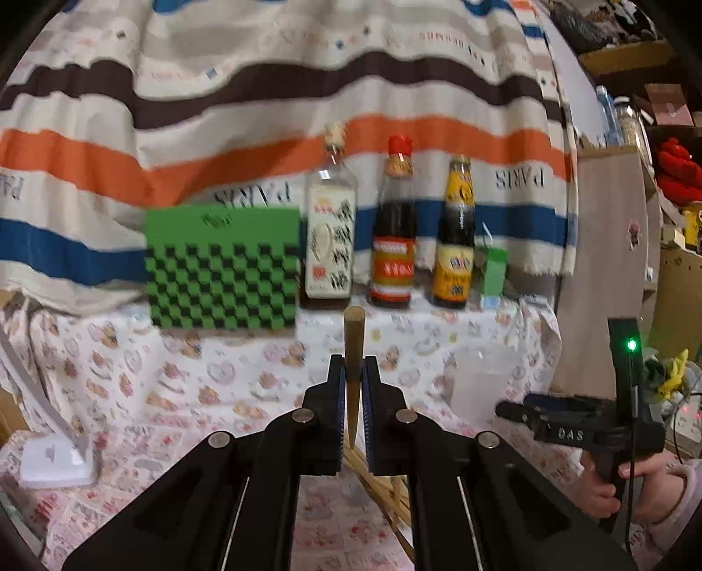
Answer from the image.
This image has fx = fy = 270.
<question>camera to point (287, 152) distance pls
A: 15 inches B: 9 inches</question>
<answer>A</answer>
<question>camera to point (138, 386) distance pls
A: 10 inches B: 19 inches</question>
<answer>A</answer>
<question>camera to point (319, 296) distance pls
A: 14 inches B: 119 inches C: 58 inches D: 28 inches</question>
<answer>A</answer>
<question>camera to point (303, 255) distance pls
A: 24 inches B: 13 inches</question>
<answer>B</answer>
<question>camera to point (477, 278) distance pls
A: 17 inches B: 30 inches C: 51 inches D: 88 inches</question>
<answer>A</answer>
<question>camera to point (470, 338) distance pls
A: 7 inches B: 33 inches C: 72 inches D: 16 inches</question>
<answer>D</answer>
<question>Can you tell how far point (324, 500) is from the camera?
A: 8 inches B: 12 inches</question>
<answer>A</answer>
